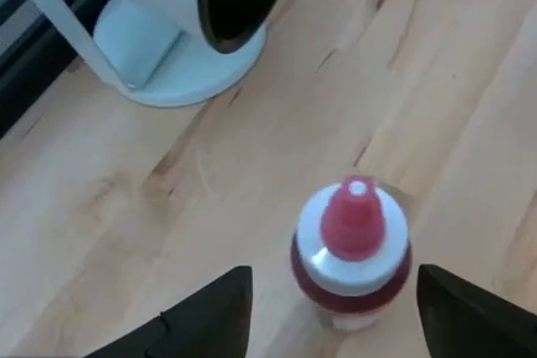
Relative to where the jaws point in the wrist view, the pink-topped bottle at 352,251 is 1.2 cm up.
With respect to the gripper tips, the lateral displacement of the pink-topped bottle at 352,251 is 0.3 cm right.
